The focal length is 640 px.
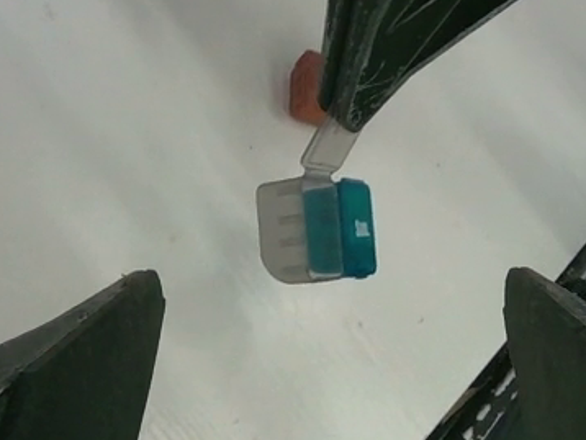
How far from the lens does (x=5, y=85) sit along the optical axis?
286 mm

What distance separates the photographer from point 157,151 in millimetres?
309

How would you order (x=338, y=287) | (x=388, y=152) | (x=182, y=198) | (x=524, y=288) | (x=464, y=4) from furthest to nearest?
(x=388, y=152) → (x=338, y=287) → (x=182, y=198) → (x=464, y=4) → (x=524, y=288)

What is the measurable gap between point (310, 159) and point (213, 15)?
16.8 centimetres

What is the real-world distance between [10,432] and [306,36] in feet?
1.095

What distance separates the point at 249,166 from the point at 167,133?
0.144 feet

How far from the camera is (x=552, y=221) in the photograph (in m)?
0.427

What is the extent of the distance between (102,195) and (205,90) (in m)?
0.083

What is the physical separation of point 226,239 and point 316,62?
0.365 ft

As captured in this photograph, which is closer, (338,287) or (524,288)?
(524,288)

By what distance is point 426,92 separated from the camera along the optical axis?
16.41 inches

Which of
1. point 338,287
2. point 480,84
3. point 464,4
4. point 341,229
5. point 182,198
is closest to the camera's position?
point 464,4

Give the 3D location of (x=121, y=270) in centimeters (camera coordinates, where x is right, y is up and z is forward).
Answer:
(-7.2, -2.1, 27.9)

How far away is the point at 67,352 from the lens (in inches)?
3.94

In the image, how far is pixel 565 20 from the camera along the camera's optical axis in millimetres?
546

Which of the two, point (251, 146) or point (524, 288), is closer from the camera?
point (524, 288)

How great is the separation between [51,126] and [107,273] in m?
0.071

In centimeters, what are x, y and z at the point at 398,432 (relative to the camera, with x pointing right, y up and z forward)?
(5.2, -10.3, 31.1)

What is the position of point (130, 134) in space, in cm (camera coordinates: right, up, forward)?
(-7.6, 4.0, 30.5)

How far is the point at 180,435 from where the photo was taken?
264mm

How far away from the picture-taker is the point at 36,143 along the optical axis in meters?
0.283

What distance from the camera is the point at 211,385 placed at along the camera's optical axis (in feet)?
0.910

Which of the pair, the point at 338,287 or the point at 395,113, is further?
the point at 395,113
